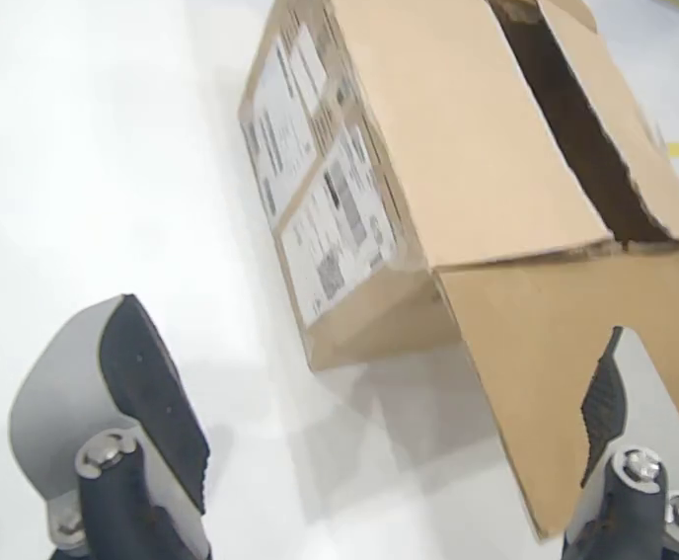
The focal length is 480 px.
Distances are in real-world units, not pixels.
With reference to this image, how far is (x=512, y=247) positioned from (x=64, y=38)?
1.212 ft

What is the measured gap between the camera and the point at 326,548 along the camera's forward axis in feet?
0.972

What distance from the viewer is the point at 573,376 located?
230 mm

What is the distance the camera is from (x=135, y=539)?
0.066m

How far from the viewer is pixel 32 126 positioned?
1.104 ft

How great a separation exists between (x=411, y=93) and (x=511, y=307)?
0.126 meters

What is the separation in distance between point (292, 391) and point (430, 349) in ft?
0.424

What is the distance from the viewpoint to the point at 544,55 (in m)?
0.433

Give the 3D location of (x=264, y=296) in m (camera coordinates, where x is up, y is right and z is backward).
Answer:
(-0.013, -0.055, -0.357)

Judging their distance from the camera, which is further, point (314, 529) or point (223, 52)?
point (223, 52)

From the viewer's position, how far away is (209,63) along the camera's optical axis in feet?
1.406

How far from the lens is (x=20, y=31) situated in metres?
0.362

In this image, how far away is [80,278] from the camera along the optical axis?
1.012ft

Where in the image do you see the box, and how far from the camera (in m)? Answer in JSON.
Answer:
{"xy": [409, 82], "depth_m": 0.258}

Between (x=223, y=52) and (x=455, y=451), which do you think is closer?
(x=455, y=451)

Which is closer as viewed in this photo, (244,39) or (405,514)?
(405,514)

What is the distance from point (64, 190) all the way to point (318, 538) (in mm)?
286

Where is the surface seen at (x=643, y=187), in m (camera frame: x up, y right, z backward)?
(0.070, 0.226, -0.334)
